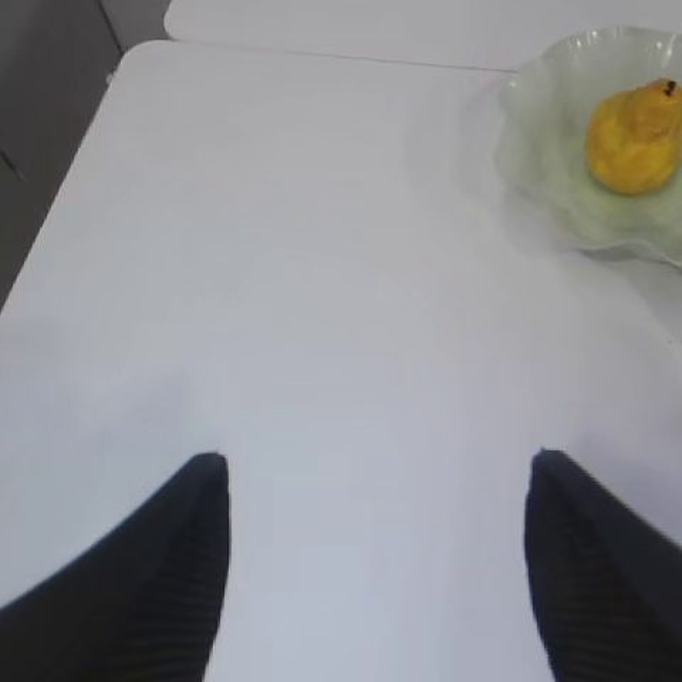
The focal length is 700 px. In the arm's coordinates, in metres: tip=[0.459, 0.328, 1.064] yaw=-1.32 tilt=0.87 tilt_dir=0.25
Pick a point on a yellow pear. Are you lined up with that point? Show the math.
Yellow pear: at (637, 128)
Spot straight below the gripper: (369, 644)
Offset right in the image: about 0.176 m
Offset up in the image: about 0.310 m
Image right, in the arm's axes = (cos(yaw), sin(yaw)) = (cos(-1.32), sin(-1.32)) = (0.248, -0.969)
Image up, in the arm's axes = (-sin(yaw), cos(yaw)) = (0.969, 0.248)
Move = offset right * image right + offset up * image up = 0.176 * (0.248, -0.969) + 0.310 * (0.969, 0.248) = (0.344, -0.094) m
Target = tip + move = (0.459, 0.328) + (0.344, -0.094) = (0.803, 0.234) m
Length of the move = sqrt(0.344^2 + (-0.094)^2) = 0.357 m
Lined up (within 0.02 m)? 0.357 >= 0.02, so no
